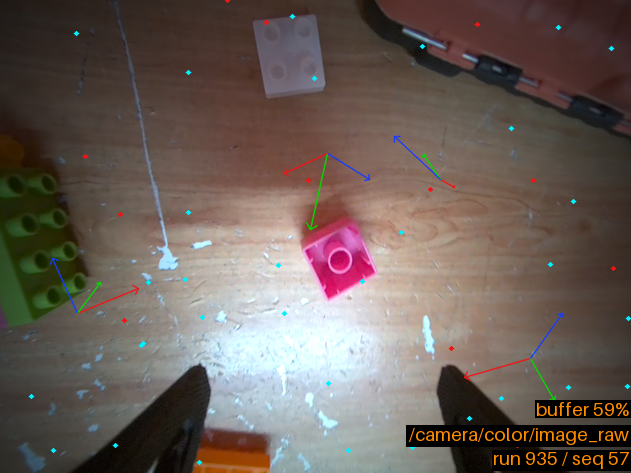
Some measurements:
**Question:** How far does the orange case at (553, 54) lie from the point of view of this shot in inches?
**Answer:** 4.4

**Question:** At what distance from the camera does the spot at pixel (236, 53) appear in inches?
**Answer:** 5.4

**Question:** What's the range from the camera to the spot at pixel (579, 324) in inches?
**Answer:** 7.9

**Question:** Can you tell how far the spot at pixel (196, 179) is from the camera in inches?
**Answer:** 5.8

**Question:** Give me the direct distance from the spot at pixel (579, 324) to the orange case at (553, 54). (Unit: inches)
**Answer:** 7.6

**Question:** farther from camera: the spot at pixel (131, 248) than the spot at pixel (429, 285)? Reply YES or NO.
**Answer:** NO

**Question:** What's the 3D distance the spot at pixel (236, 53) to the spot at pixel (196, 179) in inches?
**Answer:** 2.6

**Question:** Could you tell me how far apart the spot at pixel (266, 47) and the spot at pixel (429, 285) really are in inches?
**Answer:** 6.4

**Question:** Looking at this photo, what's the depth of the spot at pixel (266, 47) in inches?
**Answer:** 5.2

